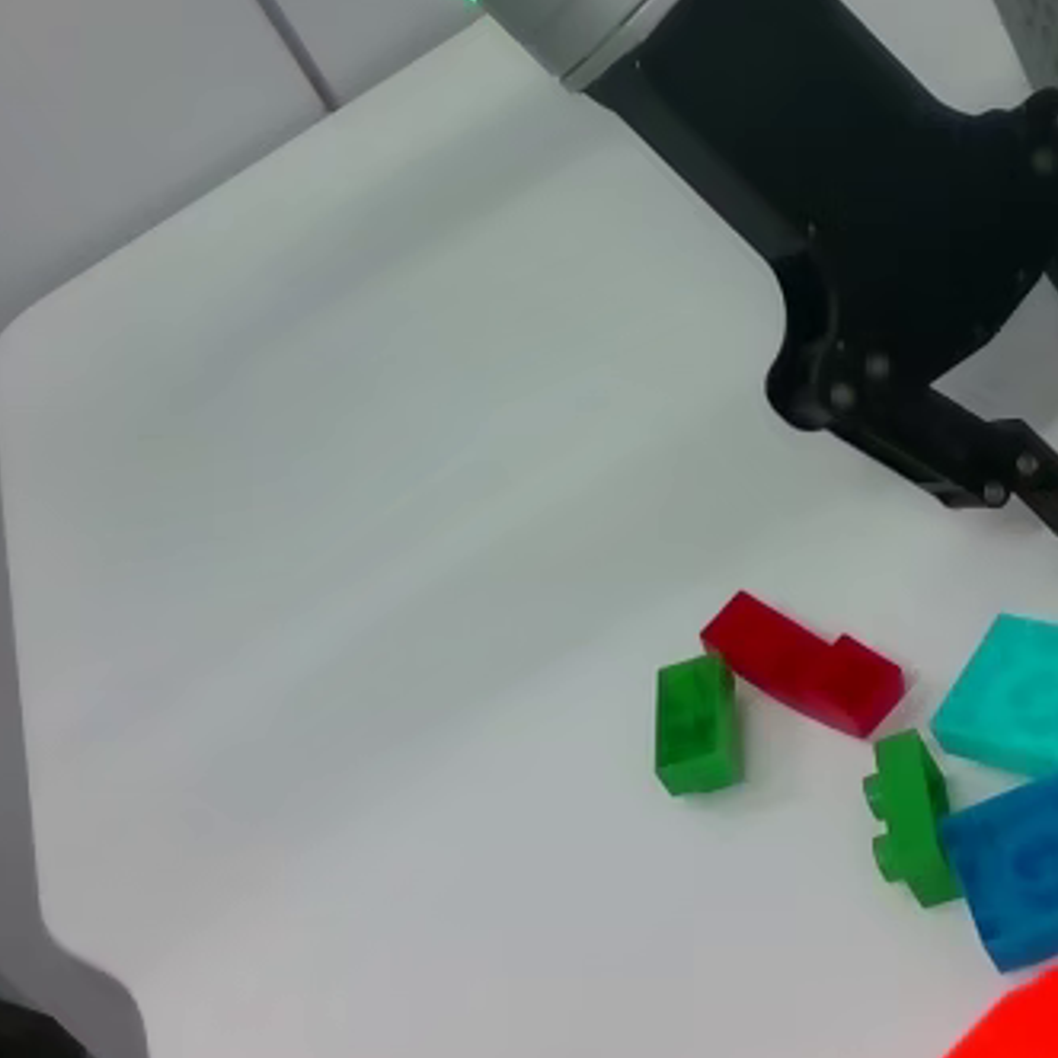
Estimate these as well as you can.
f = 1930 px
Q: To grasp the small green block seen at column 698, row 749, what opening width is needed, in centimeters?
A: roughly 1.8 centimeters
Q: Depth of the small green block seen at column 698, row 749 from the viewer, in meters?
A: roughly 0.422 meters
